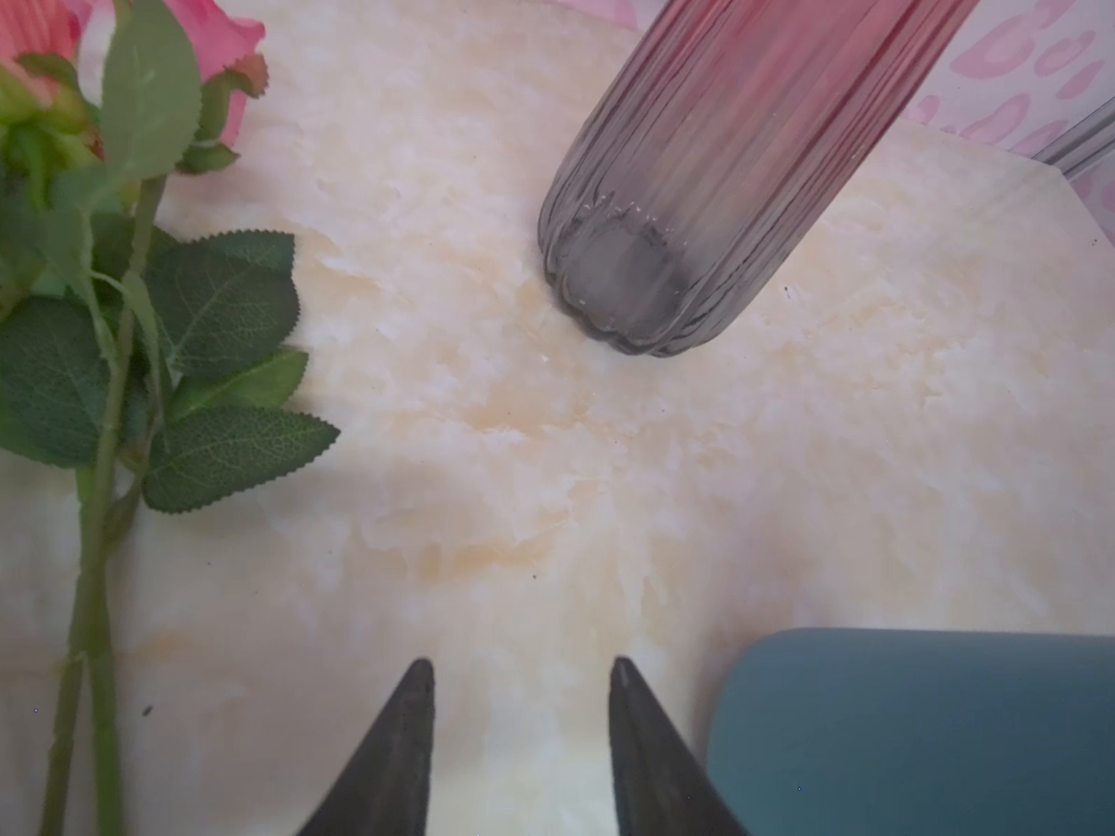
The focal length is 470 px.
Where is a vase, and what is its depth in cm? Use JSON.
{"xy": [757, 94], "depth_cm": 13.1}
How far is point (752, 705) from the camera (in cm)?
14.9
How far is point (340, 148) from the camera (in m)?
0.222
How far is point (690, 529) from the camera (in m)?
0.198
